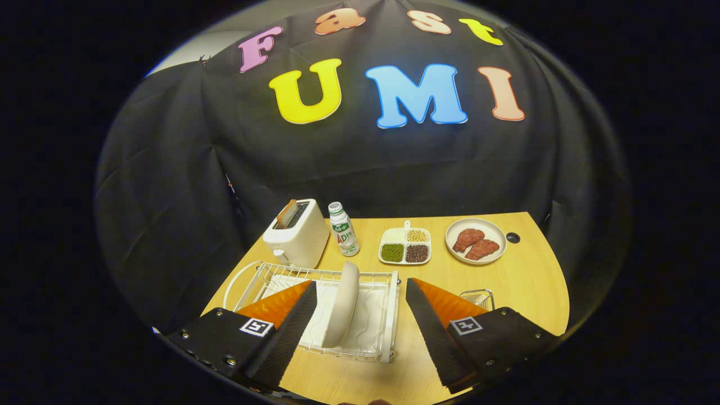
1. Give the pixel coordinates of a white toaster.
(297, 235)
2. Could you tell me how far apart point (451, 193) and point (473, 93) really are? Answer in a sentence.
Point (473, 93) lies at a distance from point (451, 193) of about 47.6 centimeters.
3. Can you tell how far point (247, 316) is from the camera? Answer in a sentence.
The range from the camera to point (247, 316) is 6.6 centimeters.
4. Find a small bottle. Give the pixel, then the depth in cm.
(343, 229), 49.1 centimeters
